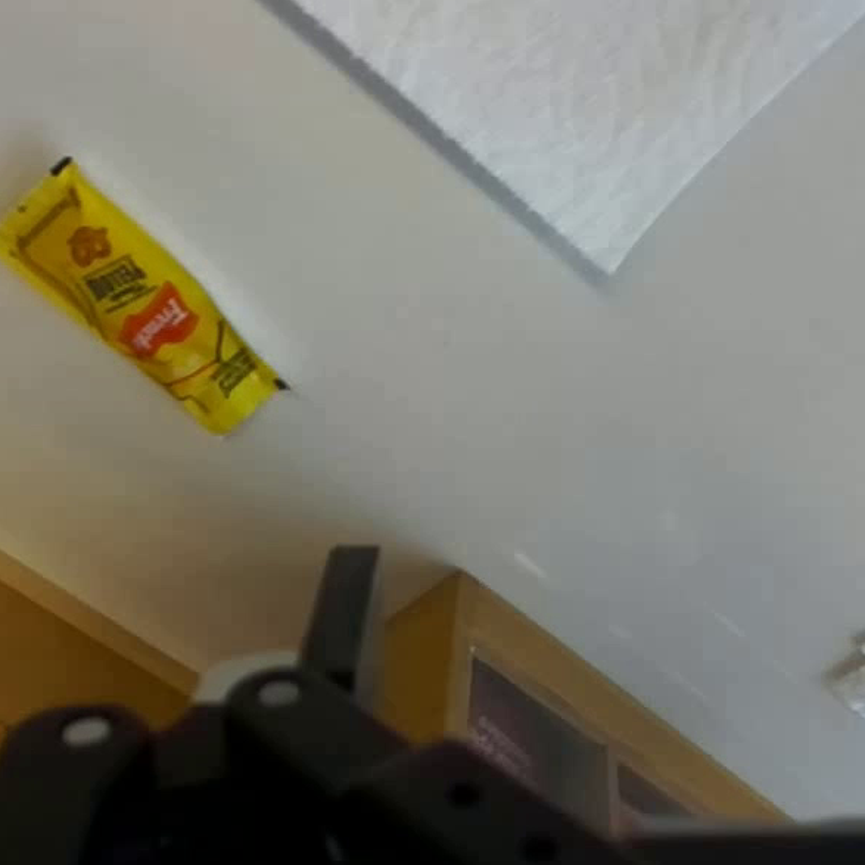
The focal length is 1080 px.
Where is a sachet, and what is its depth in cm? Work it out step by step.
Location: (137, 296)
Edge pixels: (25, 196), (249, 417)
Size in pixels = √((249 − 25)² + (417 − 196)²) = 315 px
Actual size ≈ 7.8 cm
Depth = focal length × actual size ÷ size in pixels = 1080 × 7.8 ÷ 315 = 26.7 cm
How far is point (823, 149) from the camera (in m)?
0.247
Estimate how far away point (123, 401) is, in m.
0.300
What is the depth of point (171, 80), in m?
0.247
